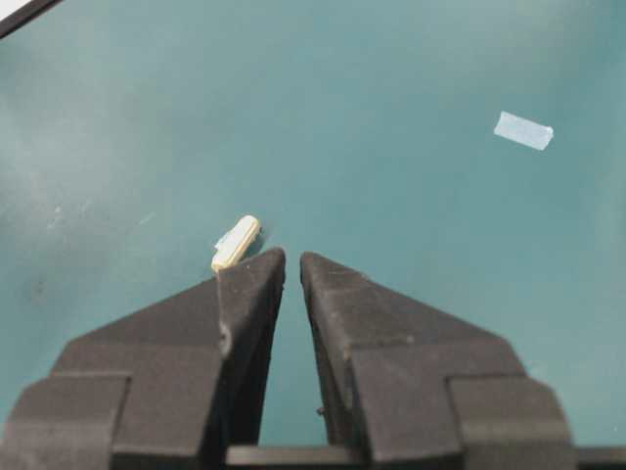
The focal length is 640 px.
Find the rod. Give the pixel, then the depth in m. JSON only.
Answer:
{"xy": [236, 244], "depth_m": 0.229}

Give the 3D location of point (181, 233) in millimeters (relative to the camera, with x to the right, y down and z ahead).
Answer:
(-47, -4, 234)

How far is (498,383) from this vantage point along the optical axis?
0.08m

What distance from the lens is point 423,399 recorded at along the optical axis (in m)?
0.08

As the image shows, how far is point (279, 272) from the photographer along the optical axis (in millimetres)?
129

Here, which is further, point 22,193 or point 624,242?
point 624,242

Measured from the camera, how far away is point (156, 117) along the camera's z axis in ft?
0.87

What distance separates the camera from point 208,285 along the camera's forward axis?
11.9 cm

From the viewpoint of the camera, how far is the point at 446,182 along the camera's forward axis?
280 mm

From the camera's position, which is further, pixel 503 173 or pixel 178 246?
pixel 503 173

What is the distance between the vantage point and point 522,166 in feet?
0.97

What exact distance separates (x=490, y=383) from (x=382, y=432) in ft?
0.05

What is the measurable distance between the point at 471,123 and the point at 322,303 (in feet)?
0.72

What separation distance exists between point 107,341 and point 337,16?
11.60 inches

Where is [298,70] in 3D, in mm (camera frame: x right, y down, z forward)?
(-5, -83, 306)

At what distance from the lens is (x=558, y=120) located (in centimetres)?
32.3

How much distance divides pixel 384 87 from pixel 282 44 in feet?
0.18

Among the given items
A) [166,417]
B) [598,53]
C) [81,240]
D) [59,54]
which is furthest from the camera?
[598,53]
